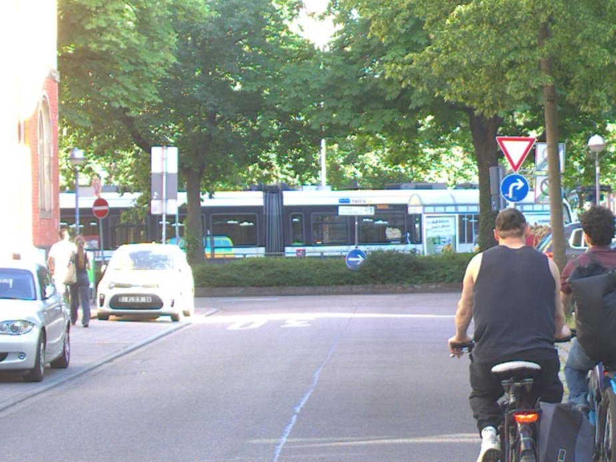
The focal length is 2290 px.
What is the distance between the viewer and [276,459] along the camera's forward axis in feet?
56.1

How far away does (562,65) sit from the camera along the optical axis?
35287 millimetres

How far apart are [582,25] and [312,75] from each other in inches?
1310

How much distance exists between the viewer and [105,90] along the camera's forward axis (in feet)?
191

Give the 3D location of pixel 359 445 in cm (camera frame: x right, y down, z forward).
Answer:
(41, 169, 1819)

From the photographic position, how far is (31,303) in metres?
27.4

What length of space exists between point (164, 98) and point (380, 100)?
7.63 m

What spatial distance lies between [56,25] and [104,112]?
6.37 metres

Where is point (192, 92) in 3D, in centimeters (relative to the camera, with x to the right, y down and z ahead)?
(-322, -385, 6431)

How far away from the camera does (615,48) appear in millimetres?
33851

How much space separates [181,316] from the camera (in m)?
44.4

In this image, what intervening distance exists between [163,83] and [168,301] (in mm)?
15580

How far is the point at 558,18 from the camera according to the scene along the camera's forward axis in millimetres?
34532

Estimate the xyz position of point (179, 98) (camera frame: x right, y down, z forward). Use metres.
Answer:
(-3.28, -3.35, 58.78)

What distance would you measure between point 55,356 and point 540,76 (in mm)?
9359

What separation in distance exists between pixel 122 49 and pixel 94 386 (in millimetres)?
31294

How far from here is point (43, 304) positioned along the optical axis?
2751cm

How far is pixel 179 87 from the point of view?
2546 inches
